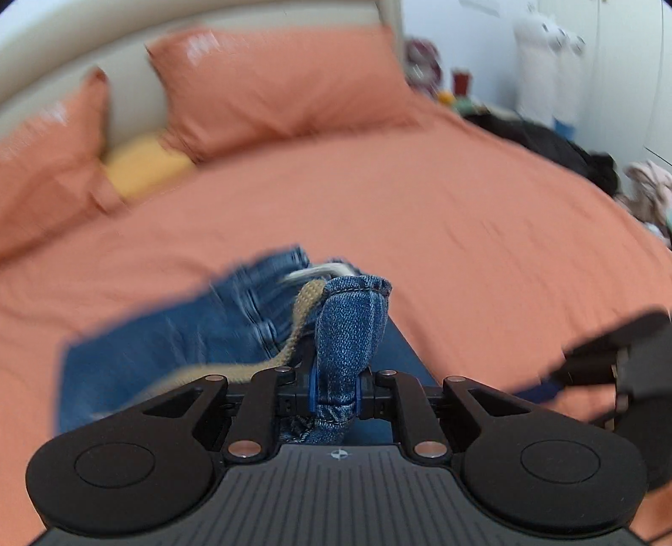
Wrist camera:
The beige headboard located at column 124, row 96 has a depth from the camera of 62.2 centimeters.
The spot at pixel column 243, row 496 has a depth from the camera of 4.5 centimeters.
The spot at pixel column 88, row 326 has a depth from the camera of 31.4 centimeters.
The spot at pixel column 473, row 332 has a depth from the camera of 29.8 centimeters.
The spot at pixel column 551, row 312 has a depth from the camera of 30.7 centimeters.
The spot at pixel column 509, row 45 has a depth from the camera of 120.5 centimeters.
